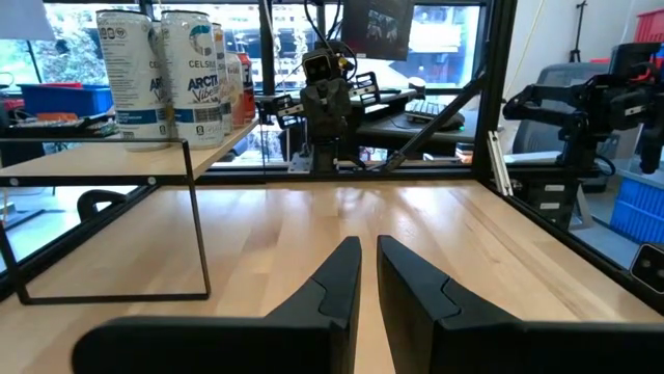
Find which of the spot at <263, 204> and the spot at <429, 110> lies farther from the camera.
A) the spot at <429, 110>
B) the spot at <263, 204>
A

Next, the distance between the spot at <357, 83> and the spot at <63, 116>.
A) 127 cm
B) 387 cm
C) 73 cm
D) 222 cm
D

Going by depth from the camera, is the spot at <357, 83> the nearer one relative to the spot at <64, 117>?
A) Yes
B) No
A

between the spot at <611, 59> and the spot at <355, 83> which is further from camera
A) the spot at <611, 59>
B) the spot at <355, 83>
A

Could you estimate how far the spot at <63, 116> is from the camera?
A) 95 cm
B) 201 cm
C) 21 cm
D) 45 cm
B

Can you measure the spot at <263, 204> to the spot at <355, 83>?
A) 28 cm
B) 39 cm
A

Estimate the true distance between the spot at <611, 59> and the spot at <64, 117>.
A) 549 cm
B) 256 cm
B

